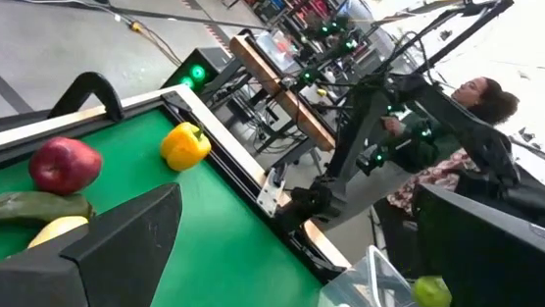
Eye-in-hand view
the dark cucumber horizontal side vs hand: left
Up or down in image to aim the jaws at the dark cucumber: down
